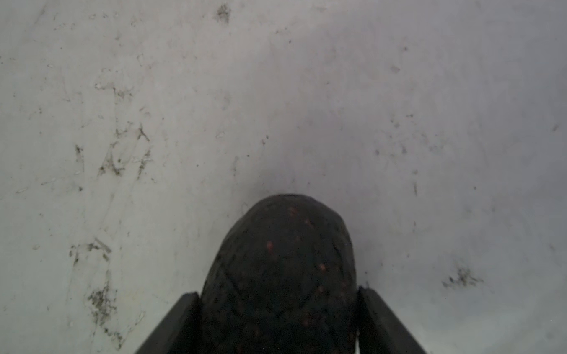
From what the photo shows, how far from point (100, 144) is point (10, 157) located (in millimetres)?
52

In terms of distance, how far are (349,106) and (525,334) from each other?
0.103 meters

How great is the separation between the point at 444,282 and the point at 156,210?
0.124m

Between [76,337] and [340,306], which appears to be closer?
[340,306]

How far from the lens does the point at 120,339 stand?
0.136 meters

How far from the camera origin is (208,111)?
0.413ft

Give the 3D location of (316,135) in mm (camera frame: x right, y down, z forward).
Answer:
(14, -17, 120)

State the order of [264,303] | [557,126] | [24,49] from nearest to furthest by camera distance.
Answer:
[264,303] < [557,126] < [24,49]

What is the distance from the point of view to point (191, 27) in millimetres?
125

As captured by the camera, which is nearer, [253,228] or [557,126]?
[253,228]

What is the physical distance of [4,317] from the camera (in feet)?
0.472

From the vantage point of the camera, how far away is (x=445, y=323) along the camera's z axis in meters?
0.118

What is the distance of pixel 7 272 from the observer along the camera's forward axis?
14.3 cm

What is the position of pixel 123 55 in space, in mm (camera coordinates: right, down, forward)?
(-78, -56, 130)

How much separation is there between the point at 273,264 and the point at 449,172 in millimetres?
81

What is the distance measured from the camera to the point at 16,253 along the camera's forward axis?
5.57 inches

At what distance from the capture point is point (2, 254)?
0.143 m

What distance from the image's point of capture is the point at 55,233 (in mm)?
138

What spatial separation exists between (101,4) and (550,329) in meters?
0.232

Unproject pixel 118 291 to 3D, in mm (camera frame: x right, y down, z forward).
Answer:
(-77, 49, 135)

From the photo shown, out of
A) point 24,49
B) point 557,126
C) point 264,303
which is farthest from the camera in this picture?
point 24,49

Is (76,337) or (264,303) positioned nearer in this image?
(264,303)

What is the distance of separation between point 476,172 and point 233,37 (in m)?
0.114
